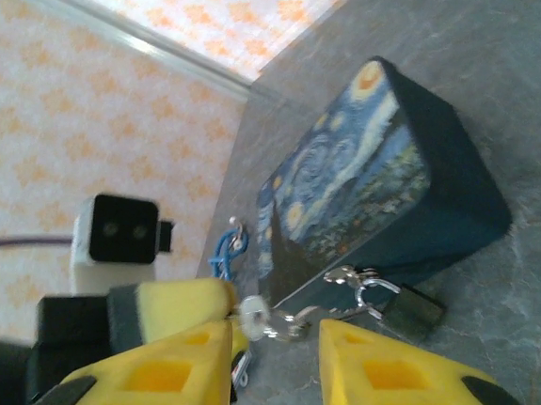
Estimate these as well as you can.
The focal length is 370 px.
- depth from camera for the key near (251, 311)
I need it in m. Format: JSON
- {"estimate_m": 0.140}
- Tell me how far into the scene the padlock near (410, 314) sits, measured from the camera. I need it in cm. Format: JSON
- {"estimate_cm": 22.7}
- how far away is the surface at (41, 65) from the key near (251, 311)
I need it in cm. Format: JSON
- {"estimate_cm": 76.3}
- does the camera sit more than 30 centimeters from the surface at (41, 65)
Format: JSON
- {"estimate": true}
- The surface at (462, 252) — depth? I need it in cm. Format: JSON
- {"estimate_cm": 21.9}
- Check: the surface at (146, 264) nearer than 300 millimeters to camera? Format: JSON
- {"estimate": true}
